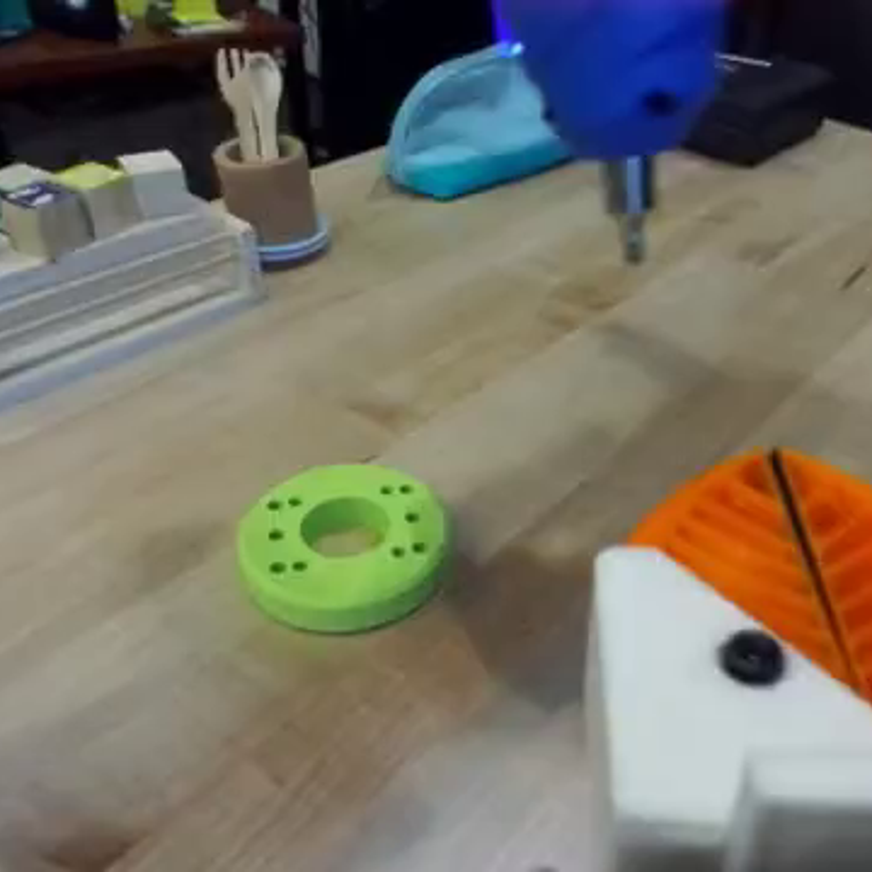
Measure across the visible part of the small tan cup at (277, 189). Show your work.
True span: about 5.6 cm
Endpoints: (226, 199), (312, 183)
Apparent span = sqrt((312 - 226)^2 + (199 - 183)^2) = 87 px
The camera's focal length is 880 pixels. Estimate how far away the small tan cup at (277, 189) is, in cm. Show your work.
Distance = focal length * true span / apparent span = 880 * 5.6 / 87 = 56.6 cm
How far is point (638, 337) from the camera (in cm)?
55.8
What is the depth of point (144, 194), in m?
0.51
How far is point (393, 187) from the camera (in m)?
0.72
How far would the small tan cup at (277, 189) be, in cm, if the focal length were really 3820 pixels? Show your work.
Distance = focal length * true span / apparent span = 3820 * 5.6 / 87 = 245.9 cm
